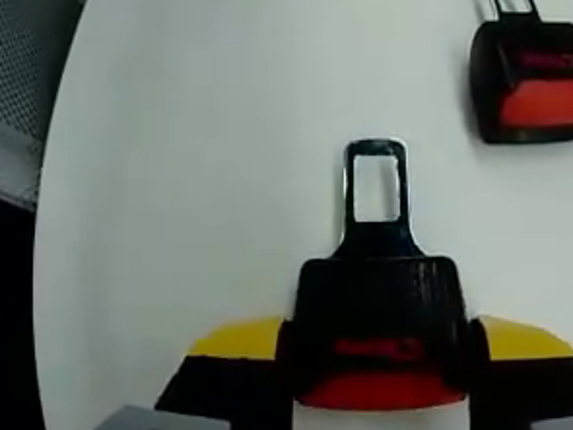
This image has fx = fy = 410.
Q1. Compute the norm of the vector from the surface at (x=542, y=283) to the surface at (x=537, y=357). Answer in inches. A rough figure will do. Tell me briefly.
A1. As the crow flies, the surface at (x=542, y=283) to the surface at (x=537, y=357) is 2 inches.

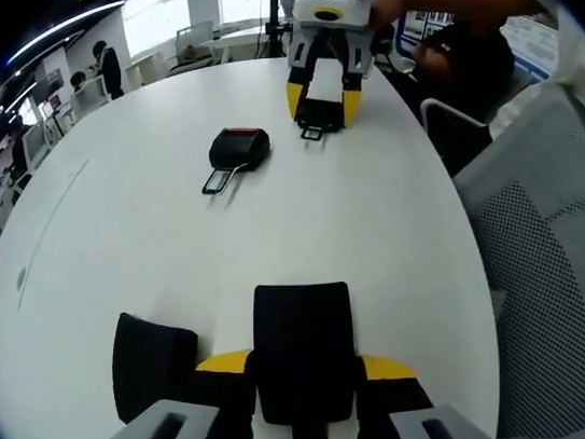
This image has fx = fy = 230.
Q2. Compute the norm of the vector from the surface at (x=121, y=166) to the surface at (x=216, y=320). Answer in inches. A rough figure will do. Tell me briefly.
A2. As the crow flies, the surface at (x=121, y=166) to the surface at (x=216, y=320) is 11 inches.

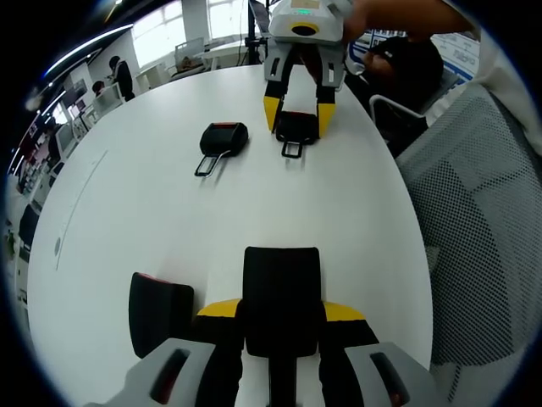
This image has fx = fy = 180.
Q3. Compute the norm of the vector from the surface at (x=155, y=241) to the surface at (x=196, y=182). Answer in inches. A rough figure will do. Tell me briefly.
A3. As the crow flies, the surface at (x=155, y=241) to the surface at (x=196, y=182) is 3 inches.

